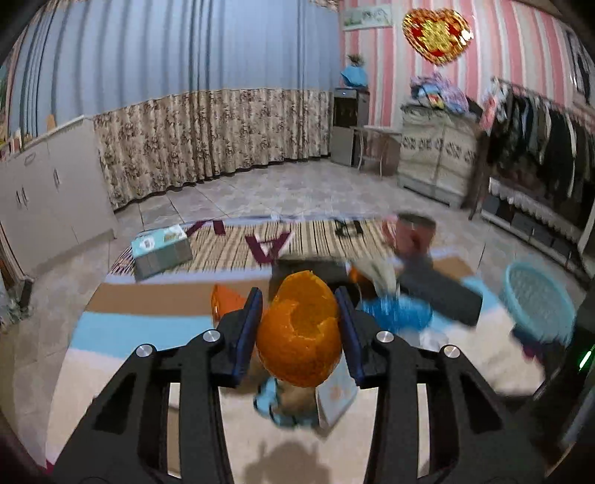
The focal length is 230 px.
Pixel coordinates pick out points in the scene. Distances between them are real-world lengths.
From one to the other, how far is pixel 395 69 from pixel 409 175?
1.39m

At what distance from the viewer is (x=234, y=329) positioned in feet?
0.28

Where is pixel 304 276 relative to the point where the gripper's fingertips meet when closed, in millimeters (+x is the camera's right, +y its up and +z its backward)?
(4, 16, 19)

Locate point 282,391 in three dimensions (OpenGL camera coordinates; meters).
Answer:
(-0.013, -0.140, -0.173)

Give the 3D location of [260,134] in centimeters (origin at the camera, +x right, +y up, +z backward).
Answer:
(-41.8, 117.5, -243.6)

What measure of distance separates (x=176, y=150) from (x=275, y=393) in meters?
2.28

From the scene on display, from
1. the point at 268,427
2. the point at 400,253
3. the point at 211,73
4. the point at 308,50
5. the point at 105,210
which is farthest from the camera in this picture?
the point at 308,50

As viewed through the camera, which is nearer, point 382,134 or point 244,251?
point 244,251

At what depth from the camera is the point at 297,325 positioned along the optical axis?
0.10m

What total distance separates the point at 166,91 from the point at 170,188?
1.02m

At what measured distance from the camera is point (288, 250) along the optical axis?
0.42 meters

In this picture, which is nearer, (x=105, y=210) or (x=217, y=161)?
(x=105, y=210)

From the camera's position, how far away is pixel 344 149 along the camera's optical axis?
277.8 centimetres

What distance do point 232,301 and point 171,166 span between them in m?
2.17

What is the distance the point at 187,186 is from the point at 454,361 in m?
2.49

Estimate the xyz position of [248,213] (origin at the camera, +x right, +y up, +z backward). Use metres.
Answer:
(-0.348, 0.168, -1.631)

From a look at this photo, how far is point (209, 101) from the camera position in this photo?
1.87m

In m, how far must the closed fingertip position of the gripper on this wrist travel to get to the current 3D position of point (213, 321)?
0.19

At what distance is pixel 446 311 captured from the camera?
27.4 cm

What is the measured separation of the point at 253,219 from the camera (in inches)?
20.25

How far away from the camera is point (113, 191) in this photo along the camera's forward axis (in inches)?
62.17

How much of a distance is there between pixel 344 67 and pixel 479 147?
205.6cm

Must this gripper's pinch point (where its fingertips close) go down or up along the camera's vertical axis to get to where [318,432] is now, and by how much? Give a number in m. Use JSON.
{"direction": "down", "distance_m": 0.152}

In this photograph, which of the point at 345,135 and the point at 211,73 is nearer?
the point at 211,73

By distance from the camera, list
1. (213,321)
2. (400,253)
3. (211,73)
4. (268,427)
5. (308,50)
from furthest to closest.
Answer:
1. (308,50)
2. (211,73)
3. (400,253)
4. (213,321)
5. (268,427)

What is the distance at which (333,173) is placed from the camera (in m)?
2.50

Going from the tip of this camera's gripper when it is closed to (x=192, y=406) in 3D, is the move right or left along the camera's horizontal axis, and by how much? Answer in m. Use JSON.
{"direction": "left", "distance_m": 0.028}
